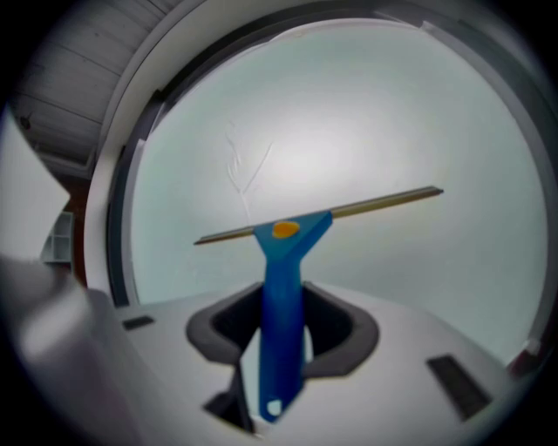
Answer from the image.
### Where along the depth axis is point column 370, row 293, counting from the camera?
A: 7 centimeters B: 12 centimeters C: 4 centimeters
B

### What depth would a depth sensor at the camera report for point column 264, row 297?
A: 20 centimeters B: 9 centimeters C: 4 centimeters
B

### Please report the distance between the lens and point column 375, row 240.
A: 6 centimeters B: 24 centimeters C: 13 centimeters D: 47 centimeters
C

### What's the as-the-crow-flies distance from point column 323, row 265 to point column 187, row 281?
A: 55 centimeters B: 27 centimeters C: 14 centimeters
B

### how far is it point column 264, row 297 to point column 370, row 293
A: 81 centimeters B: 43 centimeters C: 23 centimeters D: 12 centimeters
D

